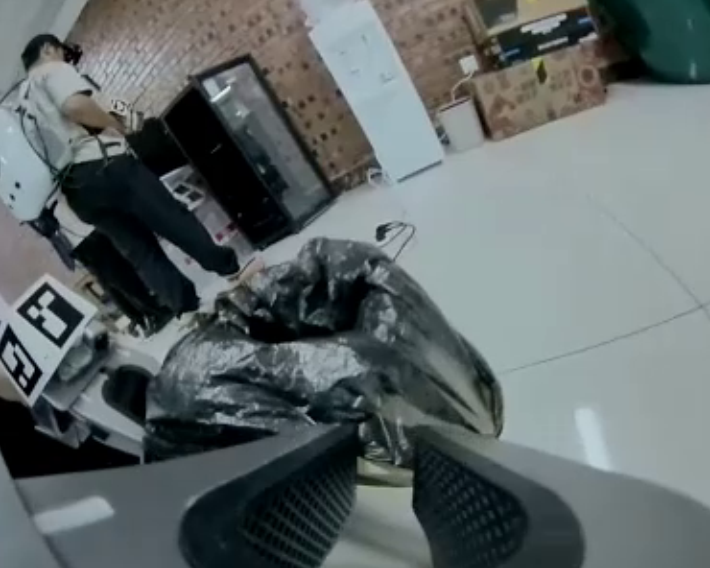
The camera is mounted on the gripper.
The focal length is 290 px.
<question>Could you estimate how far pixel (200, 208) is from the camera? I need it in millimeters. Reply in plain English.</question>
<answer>The camera is 1857 millimetres from pixel (200, 208).</answer>
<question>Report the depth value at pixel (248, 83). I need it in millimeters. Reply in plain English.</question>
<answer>Close to 1425 millimetres.</answer>
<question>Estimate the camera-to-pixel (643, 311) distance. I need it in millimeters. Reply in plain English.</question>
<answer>Somewhere near 308 millimetres.</answer>
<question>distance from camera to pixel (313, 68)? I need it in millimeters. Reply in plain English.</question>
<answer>Close to 1472 millimetres.</answer>
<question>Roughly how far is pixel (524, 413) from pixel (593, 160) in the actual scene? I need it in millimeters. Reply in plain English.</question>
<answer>About 811 millimetres, straight-line.</answer>
